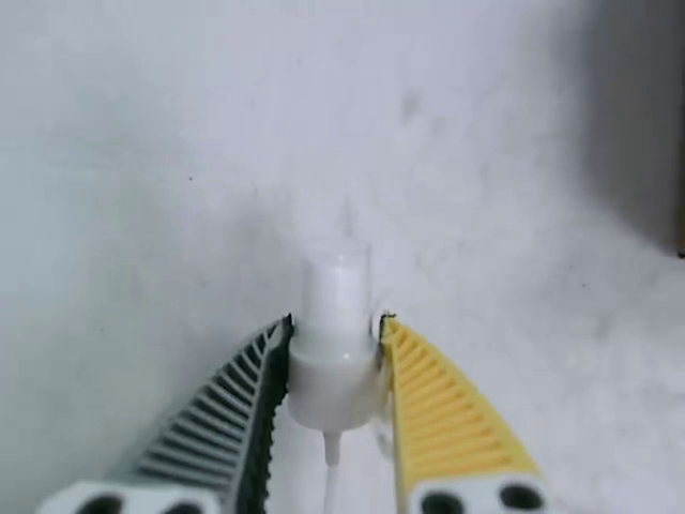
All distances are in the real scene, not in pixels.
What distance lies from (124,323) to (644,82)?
8.24 inches

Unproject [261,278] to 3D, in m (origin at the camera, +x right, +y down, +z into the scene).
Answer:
(-0.030, 0.007, 0.178)

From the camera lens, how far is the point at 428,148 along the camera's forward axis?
0.180 meters

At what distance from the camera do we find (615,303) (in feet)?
0.520

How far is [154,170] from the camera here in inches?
7.66

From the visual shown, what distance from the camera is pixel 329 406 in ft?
0.403

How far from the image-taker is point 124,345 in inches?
7.07

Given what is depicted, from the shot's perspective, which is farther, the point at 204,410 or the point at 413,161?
the point at 413,161

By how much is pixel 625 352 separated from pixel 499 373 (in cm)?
4.0

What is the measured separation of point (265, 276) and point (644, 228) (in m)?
0.131

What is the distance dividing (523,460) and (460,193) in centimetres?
10.8

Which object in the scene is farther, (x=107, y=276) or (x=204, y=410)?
(x=107, y=276)

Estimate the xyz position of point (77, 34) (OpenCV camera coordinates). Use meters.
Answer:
(-0.119, -0.101, 0.216)

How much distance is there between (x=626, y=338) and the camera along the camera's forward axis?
6.12 inches

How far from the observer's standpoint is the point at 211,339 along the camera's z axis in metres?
0.175

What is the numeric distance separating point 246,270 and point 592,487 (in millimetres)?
133

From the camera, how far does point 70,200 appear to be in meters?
0.197

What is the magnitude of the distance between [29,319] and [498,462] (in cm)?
18.1

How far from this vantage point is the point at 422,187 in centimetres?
17.7

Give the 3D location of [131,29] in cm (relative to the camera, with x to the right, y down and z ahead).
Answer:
(-9.3, -10.1, 21.2)
